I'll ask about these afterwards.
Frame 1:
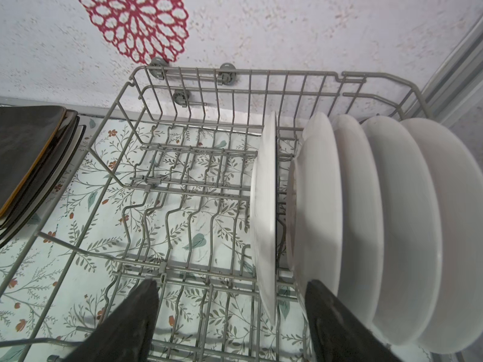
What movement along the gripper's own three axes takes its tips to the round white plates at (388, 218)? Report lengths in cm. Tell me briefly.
9.6 centimeters right, 1.1 centimeters up and 3.6 centimeters forward, gripper frame.
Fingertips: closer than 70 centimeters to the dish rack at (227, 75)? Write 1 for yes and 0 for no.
1
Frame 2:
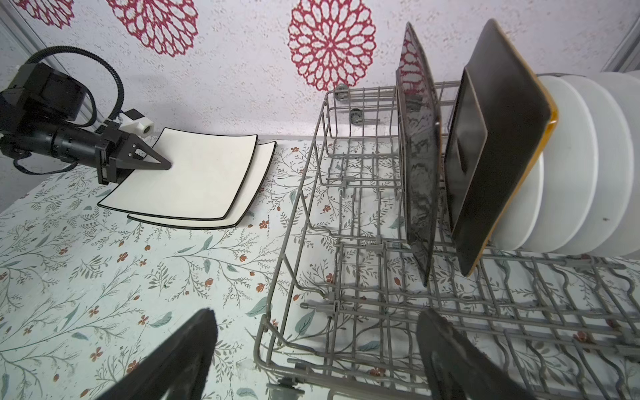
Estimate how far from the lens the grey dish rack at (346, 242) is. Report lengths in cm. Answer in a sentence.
That's 33.0 centimeters.
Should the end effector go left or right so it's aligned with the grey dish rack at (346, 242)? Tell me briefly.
Hmm, right.
